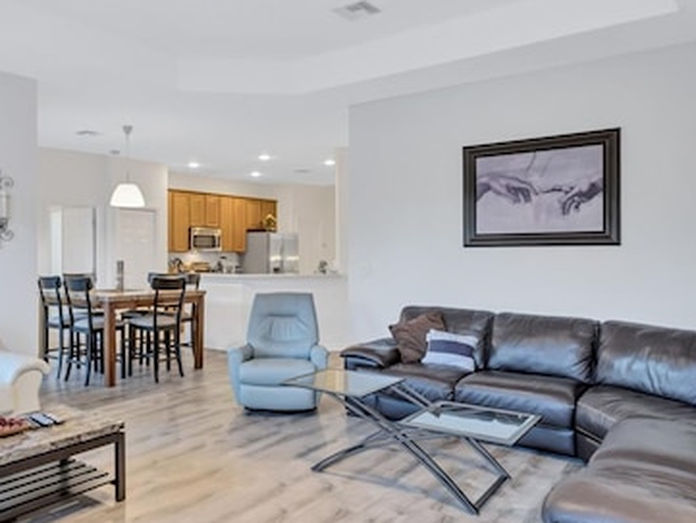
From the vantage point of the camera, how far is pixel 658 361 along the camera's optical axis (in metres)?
3.98

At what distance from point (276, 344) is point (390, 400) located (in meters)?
1.18

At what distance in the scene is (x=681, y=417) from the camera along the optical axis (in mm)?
3438

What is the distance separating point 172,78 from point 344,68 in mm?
1449

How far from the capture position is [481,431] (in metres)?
3.20

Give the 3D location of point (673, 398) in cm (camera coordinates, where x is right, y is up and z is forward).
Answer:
(190, -81, 385)

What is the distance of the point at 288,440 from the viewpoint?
407 cm

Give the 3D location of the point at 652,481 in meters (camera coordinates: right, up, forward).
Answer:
(1.07, -0.79, 2.31)

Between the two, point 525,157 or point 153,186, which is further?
point 153,186

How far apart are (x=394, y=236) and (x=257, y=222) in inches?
257

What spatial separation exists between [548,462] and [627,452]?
126 centimetres

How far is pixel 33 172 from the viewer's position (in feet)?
15.5

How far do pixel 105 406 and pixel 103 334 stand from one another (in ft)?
3.82

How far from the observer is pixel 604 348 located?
426 cm

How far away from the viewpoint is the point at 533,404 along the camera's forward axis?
3.91 meters

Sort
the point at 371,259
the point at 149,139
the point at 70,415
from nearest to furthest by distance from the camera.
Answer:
1. the point at 70,415
2. the point at 371,259
3. the point at 149,139

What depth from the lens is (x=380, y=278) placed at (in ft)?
18.6

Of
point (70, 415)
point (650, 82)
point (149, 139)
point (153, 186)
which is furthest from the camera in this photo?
point (153, 186)

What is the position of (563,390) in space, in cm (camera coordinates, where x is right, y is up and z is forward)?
(132, -81, 396)

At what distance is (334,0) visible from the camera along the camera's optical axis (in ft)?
13.3

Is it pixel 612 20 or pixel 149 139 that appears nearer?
pixel 612 20

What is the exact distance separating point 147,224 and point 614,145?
6483 mm

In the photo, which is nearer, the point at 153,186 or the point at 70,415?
the point at 70,415
